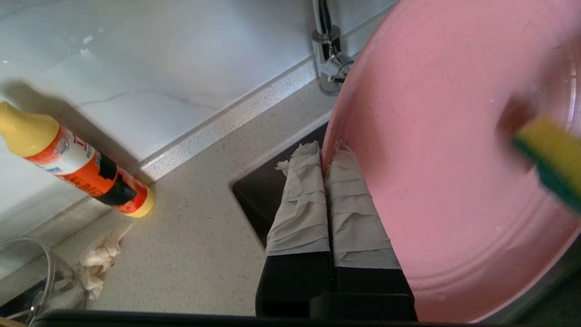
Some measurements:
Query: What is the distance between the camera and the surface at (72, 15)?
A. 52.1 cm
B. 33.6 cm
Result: B
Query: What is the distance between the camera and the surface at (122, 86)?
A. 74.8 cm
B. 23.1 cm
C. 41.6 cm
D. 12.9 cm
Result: C
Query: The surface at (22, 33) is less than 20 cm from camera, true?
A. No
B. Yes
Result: A
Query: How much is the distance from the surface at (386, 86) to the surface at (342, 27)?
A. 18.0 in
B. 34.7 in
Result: A
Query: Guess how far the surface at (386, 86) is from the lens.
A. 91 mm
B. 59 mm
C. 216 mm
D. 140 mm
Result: D
